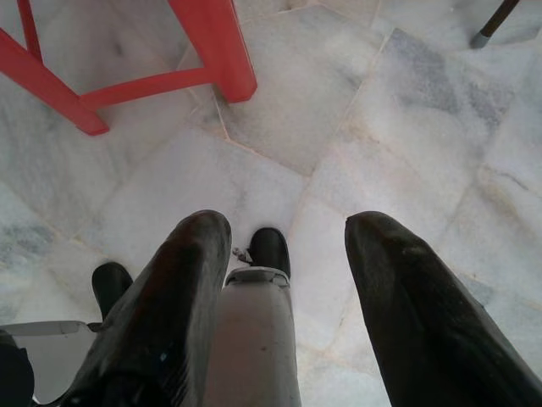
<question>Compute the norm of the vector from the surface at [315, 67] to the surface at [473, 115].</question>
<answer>~32.5 centimetres</answer>
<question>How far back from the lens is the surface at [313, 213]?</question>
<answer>~65.4 centimetres</answer>
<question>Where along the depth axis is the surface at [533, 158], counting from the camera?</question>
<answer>~66.2 centimetres</answer>
